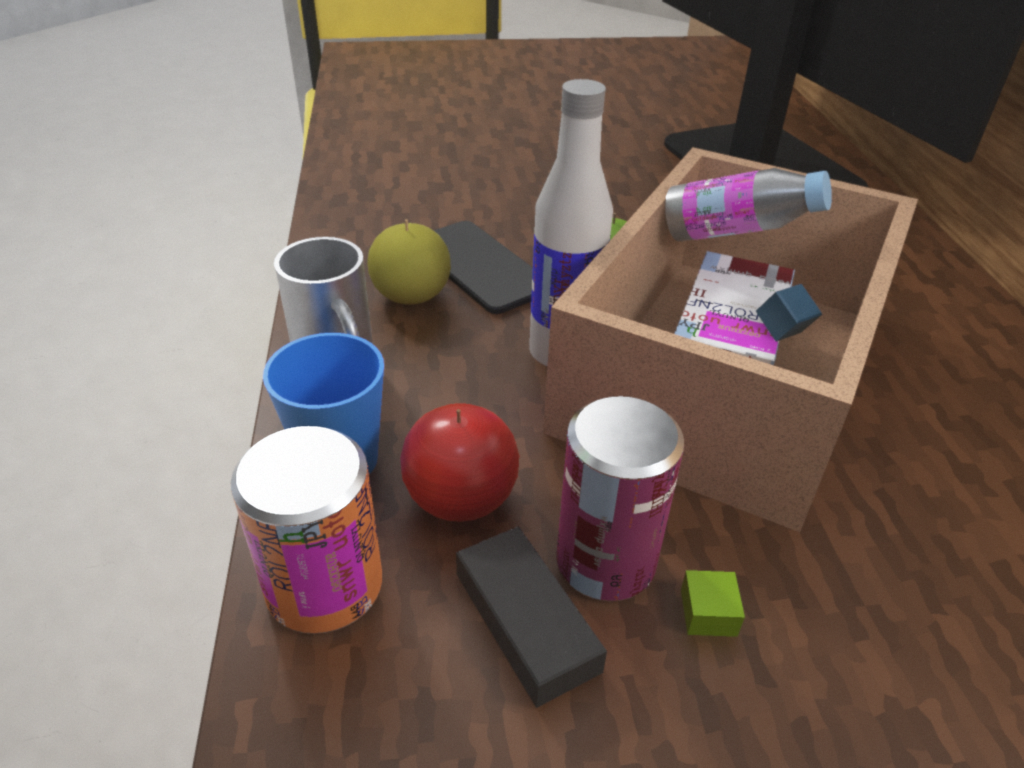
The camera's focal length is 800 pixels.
[request] Check which of pixel (x=476, y=275) and the bottle at (x=744, y=203) is farther from the camera.
[reply] Pixel (x=476, y=275) is farther.
[request] Check which of pixel (x=622, y=499) and the cup at (x=329, y=381) is farther from the camera.
[reply] The cup at (x=329, y=381) is farther.
[request] Check which of the block at (x=712, y=603) and the phone at (x=486, y=268) is farther from the camera.
[reply] The phone is farther.
